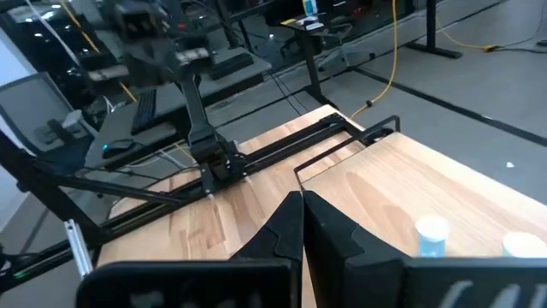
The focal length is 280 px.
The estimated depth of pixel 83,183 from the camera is 0.63 m.
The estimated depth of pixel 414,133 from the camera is 2.03 m.
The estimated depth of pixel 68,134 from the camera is 2.37 m.
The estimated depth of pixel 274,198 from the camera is 0.66 m.
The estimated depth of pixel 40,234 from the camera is 2.45 m.
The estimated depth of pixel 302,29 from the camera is 2.39 m.
